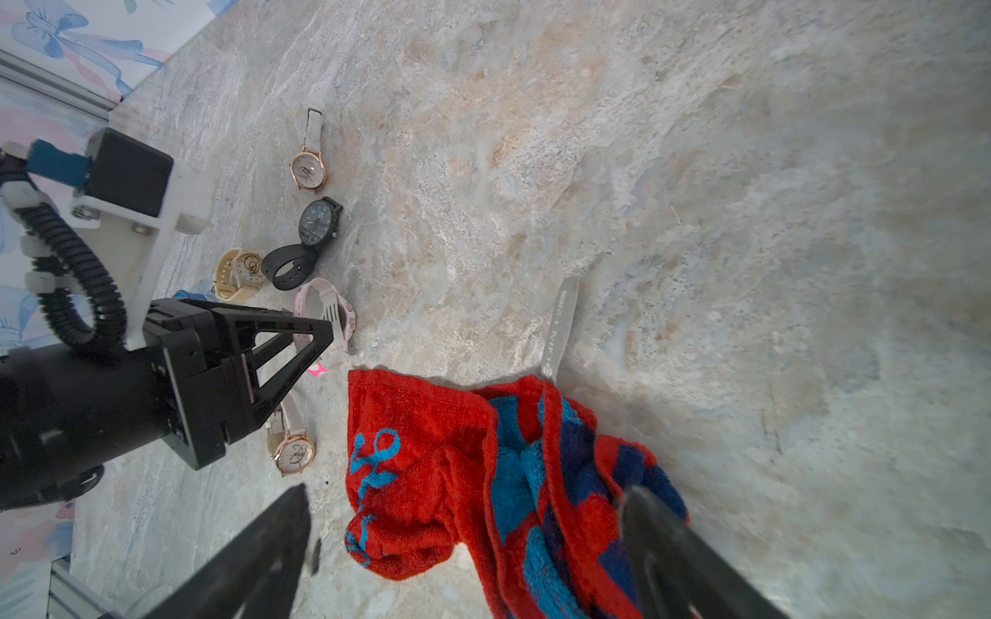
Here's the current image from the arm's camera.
1. Suppose you trimmed away the left half of the picture. Would most of the pink-strapped watch @ (x=321, y=305) remain?
No
2. If I nudge the pink-strapped watch @ (x=321, y=305) away from the grey lettered strip @ (x=560, y=327), which way does it travel in the photo, left or right?
Left
3. Switching sharp focus from the grey lettered strip @ (x=560, y=327) to the pink-strapped watch @ (x=321, y=305), should the focus distance move farther or nearer?
Farther
4. Seen from the wrist camera, if the gripper carried a box over to the grey lettered strip @ (x=560, y=327), which way would the gripper move, right or left?
Right
